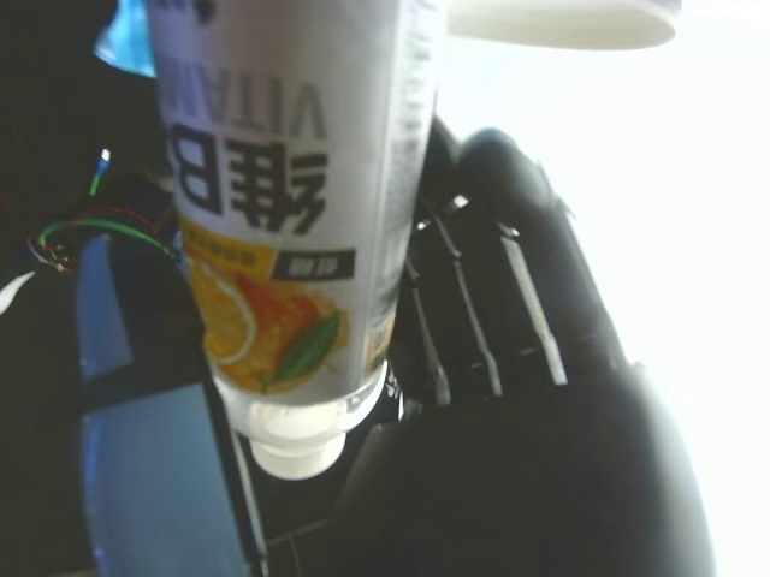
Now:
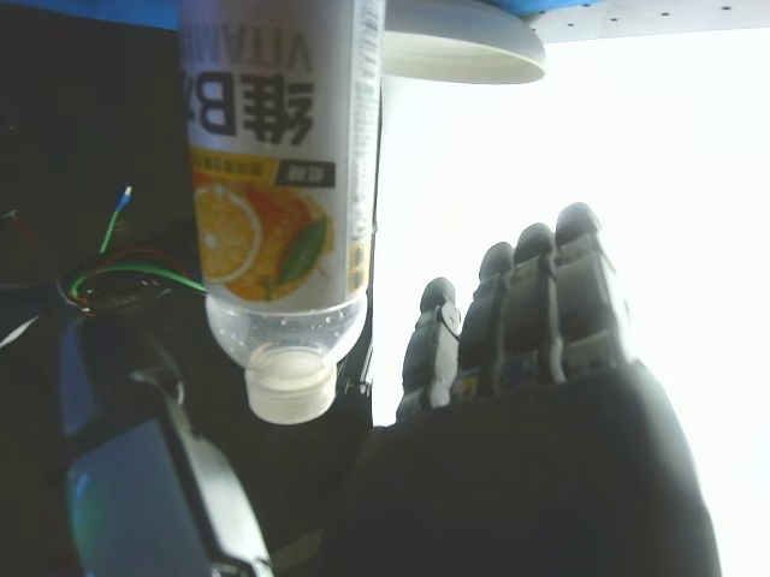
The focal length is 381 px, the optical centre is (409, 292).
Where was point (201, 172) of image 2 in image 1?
moved
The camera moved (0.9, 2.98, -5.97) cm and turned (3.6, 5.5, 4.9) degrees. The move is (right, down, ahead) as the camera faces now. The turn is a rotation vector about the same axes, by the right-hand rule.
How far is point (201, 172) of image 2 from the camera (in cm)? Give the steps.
In image 1: it moved, so can't triangulate
Estimated depth ≈ 11.3 cm
